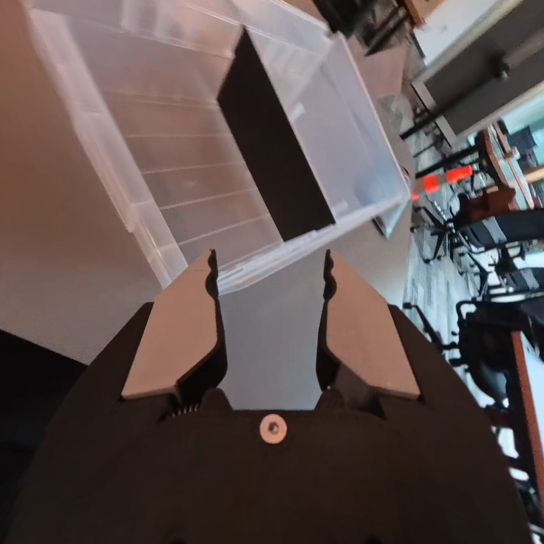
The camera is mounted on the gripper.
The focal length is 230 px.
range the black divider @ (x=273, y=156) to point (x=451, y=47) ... 0.72 m
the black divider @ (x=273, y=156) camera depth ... 0.23 m
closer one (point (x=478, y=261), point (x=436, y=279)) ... point (x=436, y=279)
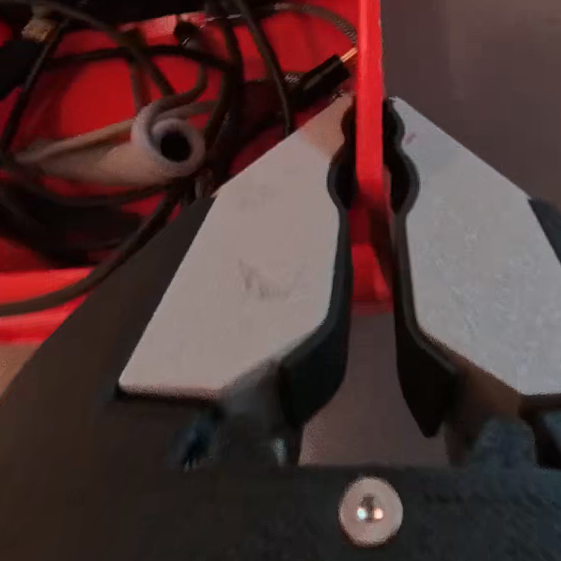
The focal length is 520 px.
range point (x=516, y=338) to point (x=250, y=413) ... 0.04 m
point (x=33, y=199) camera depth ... 0.23 m
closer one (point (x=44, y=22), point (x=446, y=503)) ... point (x=446, y=503)
